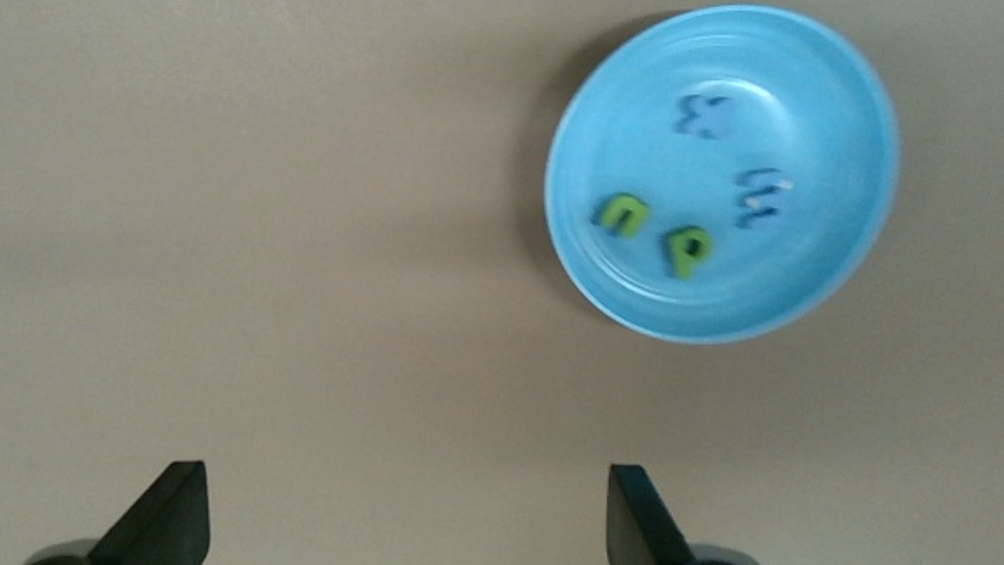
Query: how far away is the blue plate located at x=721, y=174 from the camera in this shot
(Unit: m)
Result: 0.408
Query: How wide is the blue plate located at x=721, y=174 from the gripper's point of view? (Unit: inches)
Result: 7.8
